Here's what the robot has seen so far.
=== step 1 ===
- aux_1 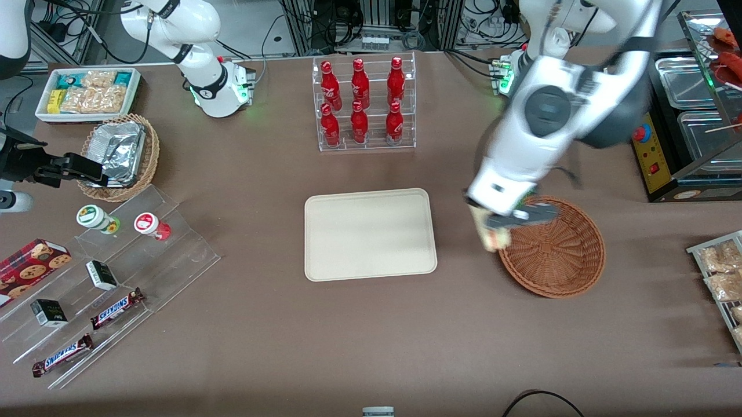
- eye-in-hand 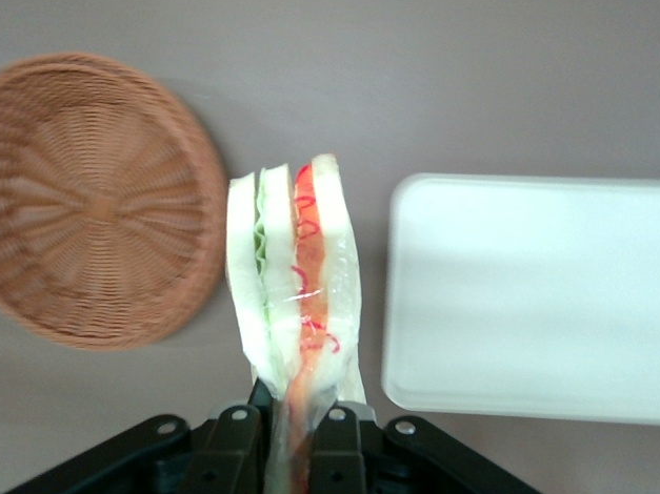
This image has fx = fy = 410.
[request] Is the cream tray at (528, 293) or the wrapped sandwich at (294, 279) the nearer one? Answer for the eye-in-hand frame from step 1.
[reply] the wrapped sandwich
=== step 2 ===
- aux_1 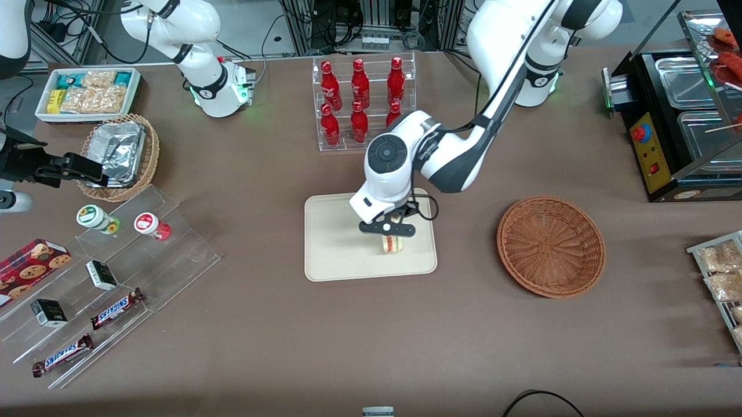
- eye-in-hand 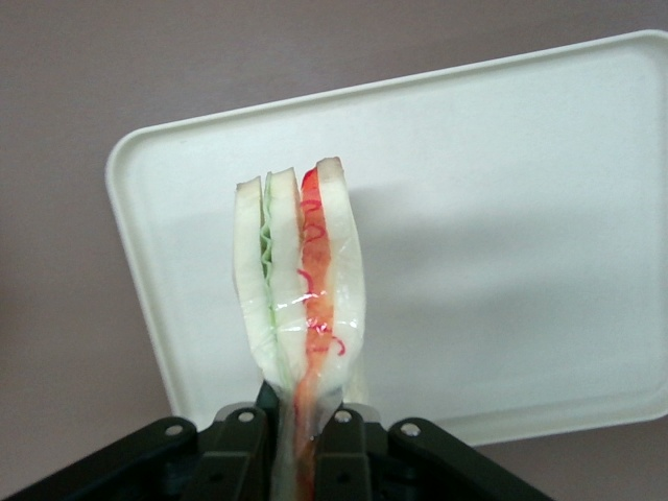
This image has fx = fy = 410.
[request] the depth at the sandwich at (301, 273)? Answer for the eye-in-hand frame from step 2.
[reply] 14.7 cm
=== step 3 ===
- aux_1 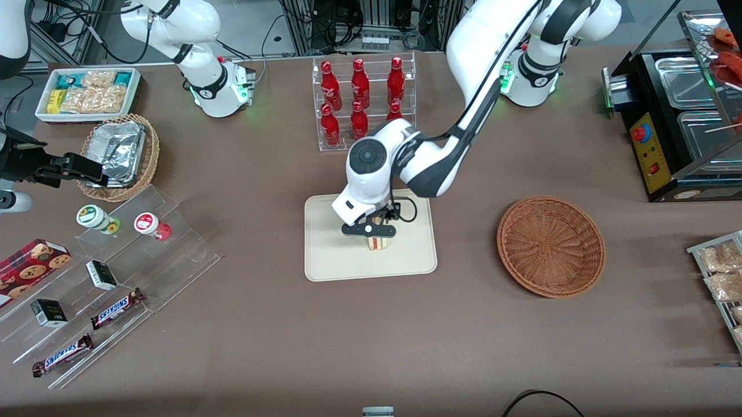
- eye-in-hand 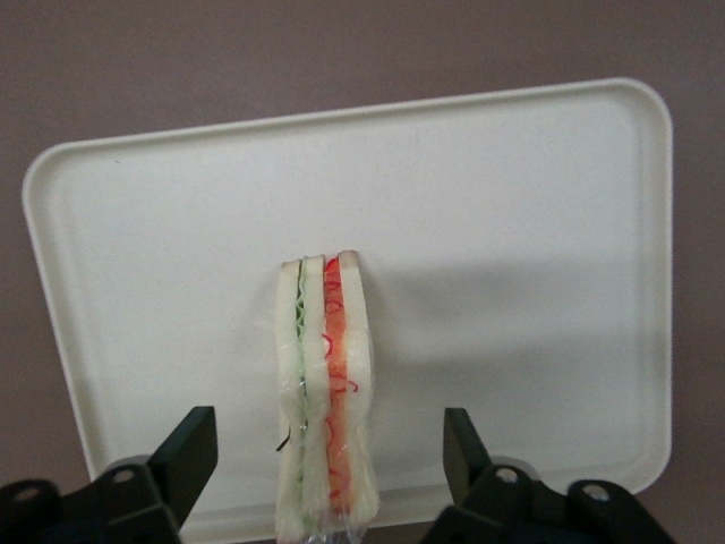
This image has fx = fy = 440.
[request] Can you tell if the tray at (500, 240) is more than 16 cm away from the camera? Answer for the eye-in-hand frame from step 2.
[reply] yes
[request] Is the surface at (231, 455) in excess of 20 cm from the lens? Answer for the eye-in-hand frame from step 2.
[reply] no
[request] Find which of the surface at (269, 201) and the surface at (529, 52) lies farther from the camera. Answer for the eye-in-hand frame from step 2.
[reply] the surface at (529, 52)
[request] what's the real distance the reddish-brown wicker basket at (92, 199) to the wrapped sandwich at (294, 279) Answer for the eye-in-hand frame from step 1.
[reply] 38.6 cm
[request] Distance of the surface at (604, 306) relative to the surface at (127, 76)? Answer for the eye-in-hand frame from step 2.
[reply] 36.4 cm
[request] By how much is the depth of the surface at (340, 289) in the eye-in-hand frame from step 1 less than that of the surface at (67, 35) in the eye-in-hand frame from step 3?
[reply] 10.7 cm
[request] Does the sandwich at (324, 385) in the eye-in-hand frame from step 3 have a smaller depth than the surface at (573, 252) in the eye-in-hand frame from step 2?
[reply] yes
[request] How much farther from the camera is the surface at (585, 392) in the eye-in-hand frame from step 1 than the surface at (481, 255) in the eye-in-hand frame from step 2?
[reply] 18.0 cm
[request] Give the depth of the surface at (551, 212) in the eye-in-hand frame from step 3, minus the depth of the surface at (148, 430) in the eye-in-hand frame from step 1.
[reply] 16.2 cm
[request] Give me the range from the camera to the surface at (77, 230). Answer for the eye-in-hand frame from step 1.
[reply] 44.5 cm
